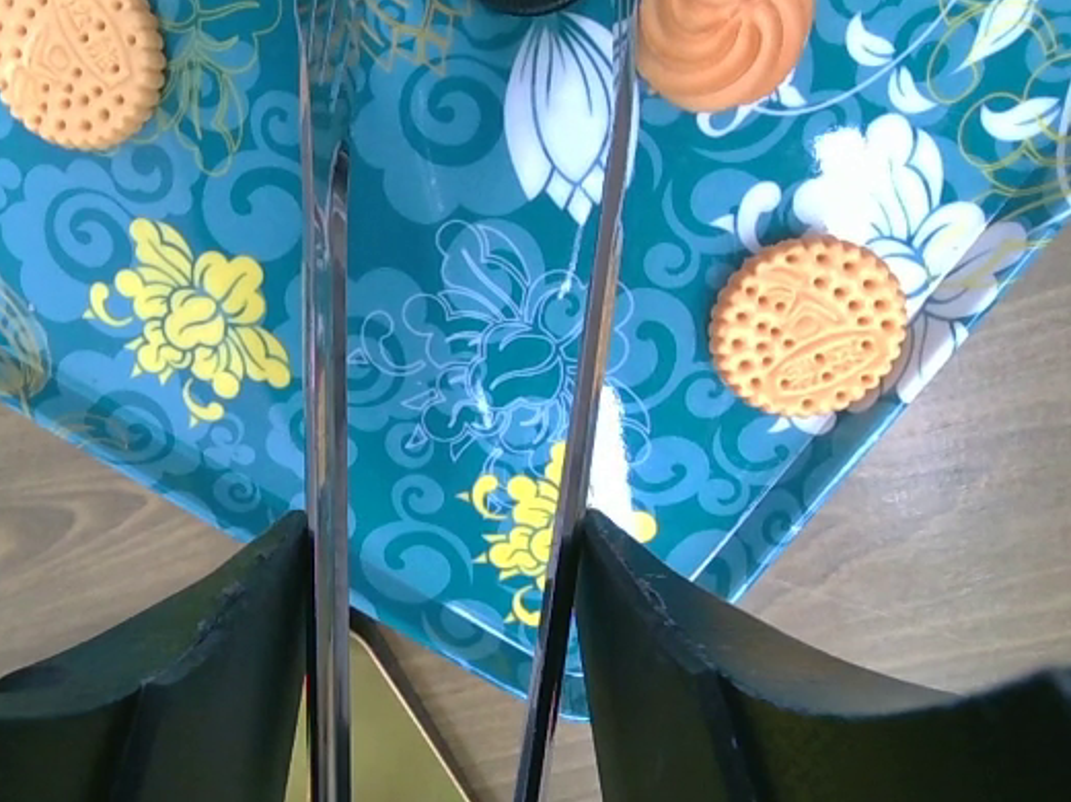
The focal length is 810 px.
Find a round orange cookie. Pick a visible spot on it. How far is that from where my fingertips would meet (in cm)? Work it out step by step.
Where the fingertips would meet: at (443, 529), depth ≈ 14.9 cm
Round orange cookie: at (808, 323), depth ≈ 20.2 cm
Forward = object depth − fingertip depth = 20.2 − 14.9 = 5.3 cm
Right of the fingertips ≈ 9.2 cm
Down from the fingertips ≈ -4.6 cm
Total distance = √(forward² + right² + down²) = √(5.3² + 9.2² + (-4.6)²) = 11.6 cm
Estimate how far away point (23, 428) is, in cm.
25.7
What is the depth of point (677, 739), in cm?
8.3
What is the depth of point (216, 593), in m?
0.103
